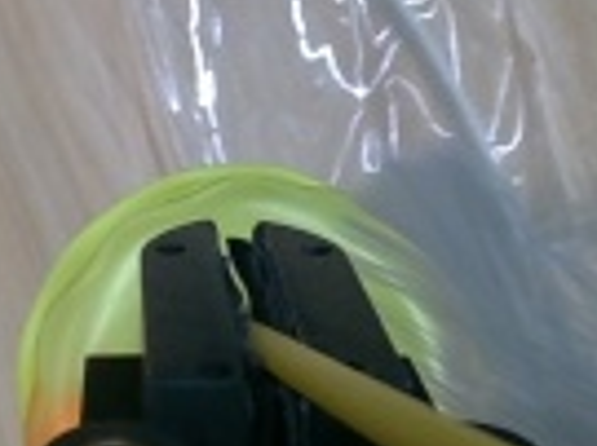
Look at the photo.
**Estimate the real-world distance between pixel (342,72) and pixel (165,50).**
about 87 mm

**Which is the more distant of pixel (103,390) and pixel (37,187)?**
pixel (37,187)

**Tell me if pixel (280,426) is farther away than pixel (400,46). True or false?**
false

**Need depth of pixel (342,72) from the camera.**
about 465 mm

